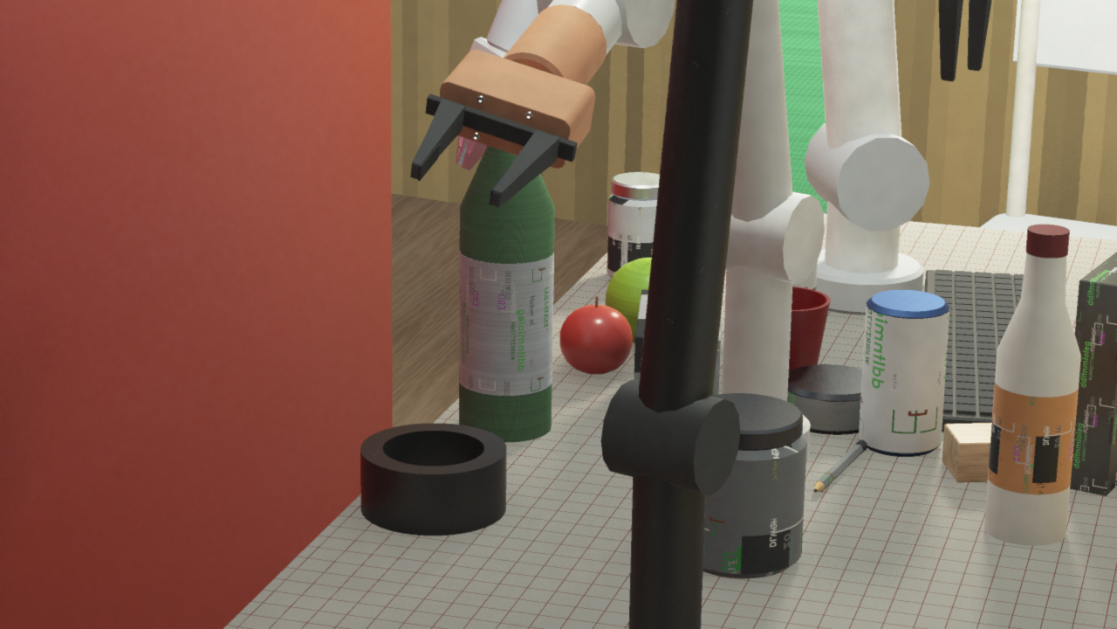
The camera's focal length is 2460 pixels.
1. To pick up the bottle at (1035,403), how wide is it across (meters)? Tell me briefly.
Roughly 0.06 m.
2. What's the range from the camera to the bottle at (1035,403) (meters)? Tell me briefly.
1.77 m, roughly.
3. What size is the bottle at (1035,403) along its longest edge (meters)? Tell me briefly.
Around 0.24 m long.
4. Between the bottle at (1035,403) and the jar at (759,494), what's the distance (meters)? Answer in a sentence.
It's about 0.22 m.
